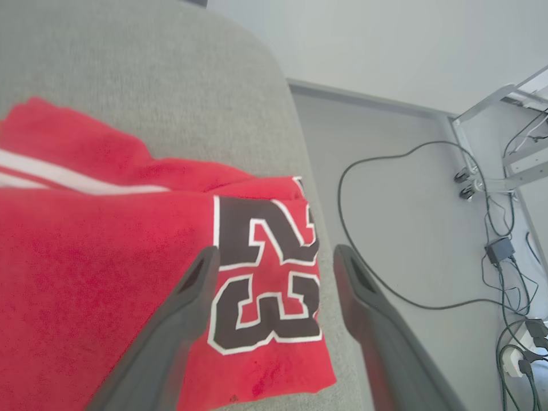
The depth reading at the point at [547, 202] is 0.880 meters.
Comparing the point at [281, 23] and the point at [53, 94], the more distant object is the point at [281, 23].
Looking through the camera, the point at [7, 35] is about 0.211 meters away.
